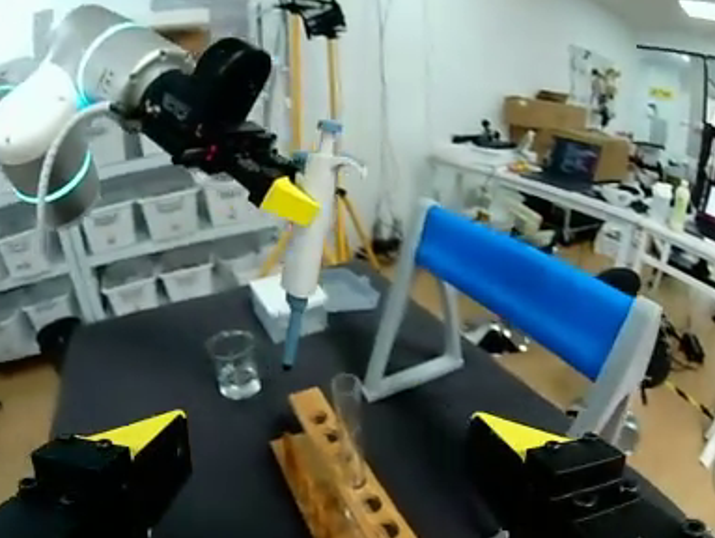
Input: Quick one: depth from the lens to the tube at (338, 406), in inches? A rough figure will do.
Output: 11 in
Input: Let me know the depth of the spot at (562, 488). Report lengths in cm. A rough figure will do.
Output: 6 cm
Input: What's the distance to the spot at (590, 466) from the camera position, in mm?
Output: 64 mm
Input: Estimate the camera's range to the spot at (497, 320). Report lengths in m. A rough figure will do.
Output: 1.95 m
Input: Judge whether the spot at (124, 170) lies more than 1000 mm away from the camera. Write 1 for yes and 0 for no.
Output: 1
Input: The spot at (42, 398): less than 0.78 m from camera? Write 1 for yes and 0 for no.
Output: 0
